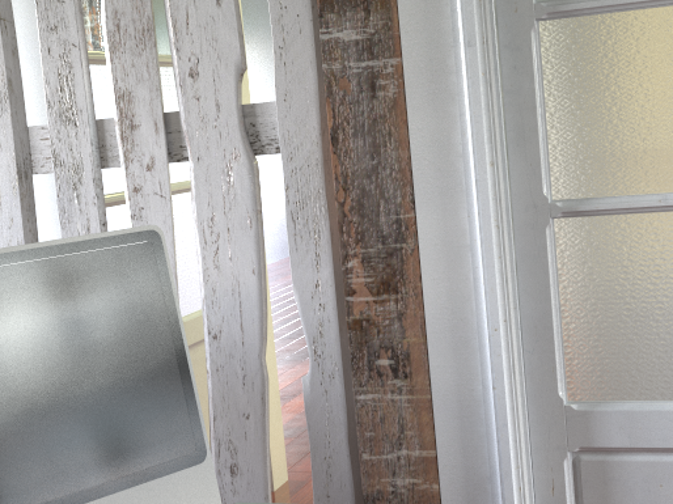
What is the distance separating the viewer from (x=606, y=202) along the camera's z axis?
238 cm

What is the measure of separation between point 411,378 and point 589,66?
2.51 feet

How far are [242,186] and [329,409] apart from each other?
1.79 feet

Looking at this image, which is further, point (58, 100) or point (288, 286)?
point (288, 286)

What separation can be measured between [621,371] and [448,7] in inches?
33.1

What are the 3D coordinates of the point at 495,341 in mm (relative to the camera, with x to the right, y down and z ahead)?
(332, 185, 2425)

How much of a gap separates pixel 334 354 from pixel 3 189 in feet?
3.08

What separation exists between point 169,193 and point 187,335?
1281mm

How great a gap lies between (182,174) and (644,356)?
79.0 inches

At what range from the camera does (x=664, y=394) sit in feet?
7.90

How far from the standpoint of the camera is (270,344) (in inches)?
172

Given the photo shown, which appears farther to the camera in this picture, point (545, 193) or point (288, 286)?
point (288, 286)

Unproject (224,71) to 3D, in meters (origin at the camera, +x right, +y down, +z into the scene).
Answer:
(-0.25, -0.41, 2.63)

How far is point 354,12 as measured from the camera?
246 cm

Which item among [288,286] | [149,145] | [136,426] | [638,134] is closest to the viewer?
[136,426]

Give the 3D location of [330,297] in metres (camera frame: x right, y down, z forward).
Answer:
(-0.01, 0.10, 2.61)

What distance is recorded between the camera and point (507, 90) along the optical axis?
2.42 meters

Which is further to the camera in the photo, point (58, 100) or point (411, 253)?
point (58, 100)

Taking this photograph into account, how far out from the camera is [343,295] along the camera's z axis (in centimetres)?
261

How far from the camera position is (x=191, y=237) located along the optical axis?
4.01 meters

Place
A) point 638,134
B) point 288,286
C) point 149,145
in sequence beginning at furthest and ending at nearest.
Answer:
point 288,286, point 149,145, point 638,134

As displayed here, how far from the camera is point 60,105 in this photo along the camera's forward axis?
2785 millimetres

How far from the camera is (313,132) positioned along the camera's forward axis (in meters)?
2.57
